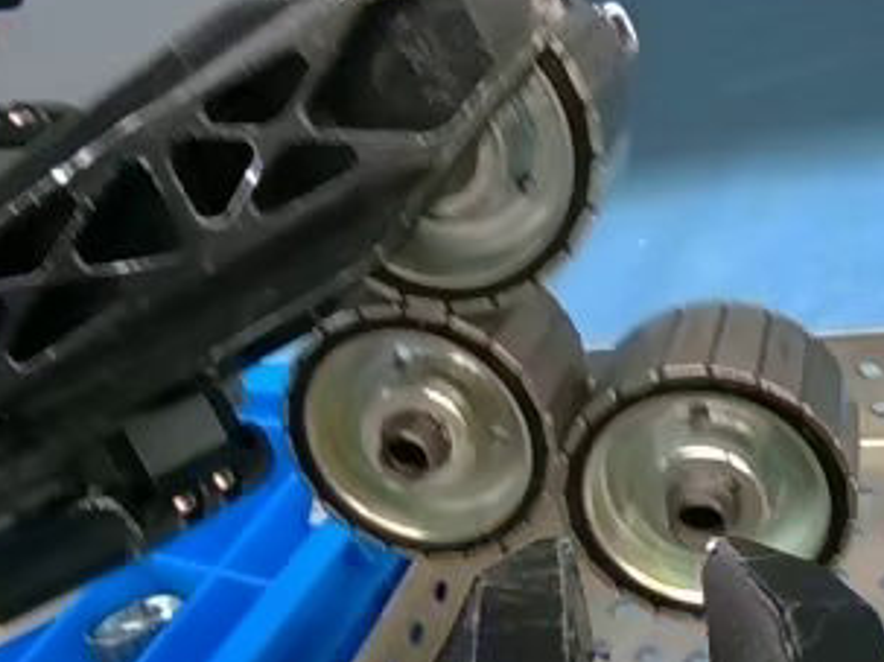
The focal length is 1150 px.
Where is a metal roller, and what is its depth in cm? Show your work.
Pixel: (719, 421)
Edges: (570, 456), (853, 456)
Apparent size = 853 - 570 = 283 px
Real size ~ 3.4 cm
Depth = focal length * real size / apparent size = 1150 * 3.4 / 283 = 13.8 cm
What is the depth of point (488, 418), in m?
0.142
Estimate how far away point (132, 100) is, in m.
0.097
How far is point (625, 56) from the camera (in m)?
0.117
